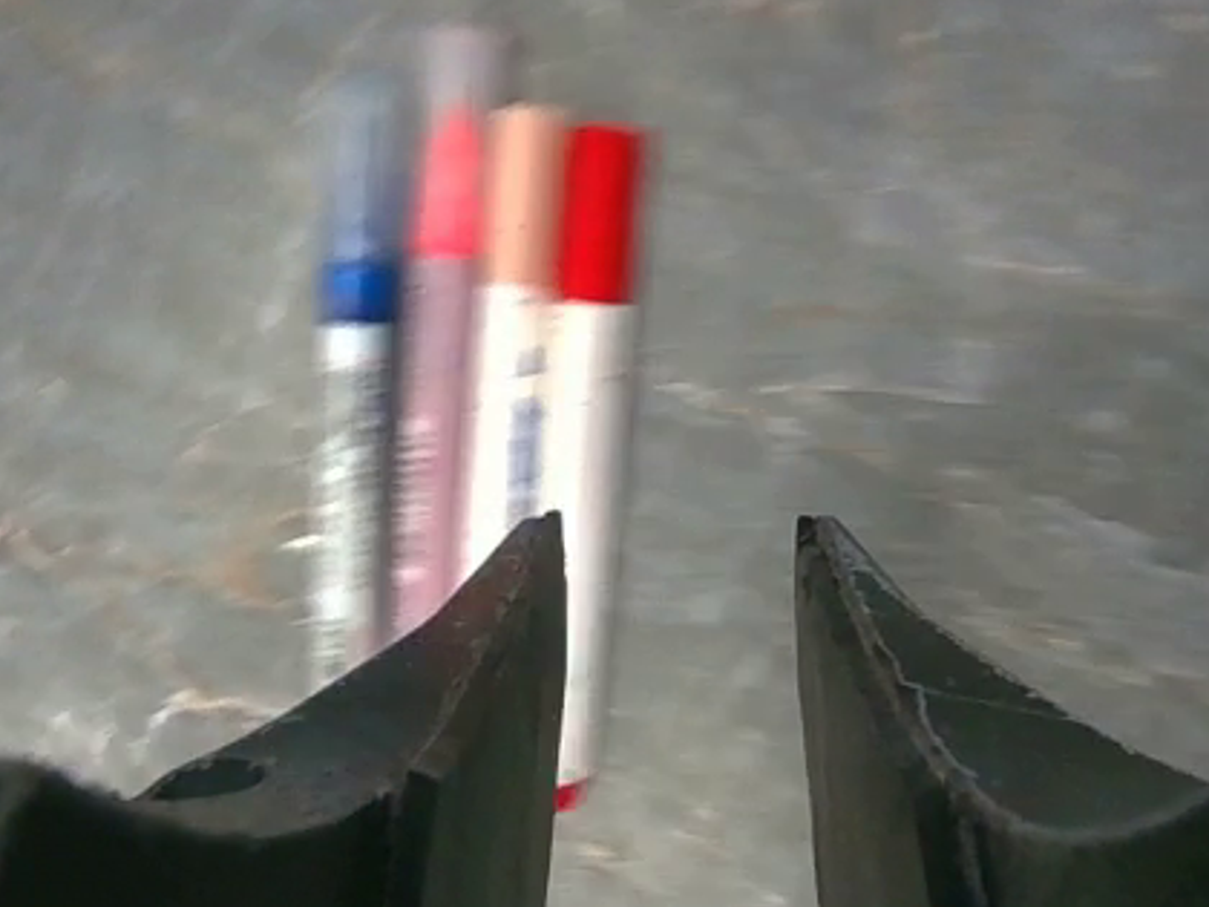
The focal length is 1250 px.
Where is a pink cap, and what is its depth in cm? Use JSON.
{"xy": [453, 154], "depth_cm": 21.5}
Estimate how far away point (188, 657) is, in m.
0.239
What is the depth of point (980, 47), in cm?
21.0
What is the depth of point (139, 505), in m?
0.237
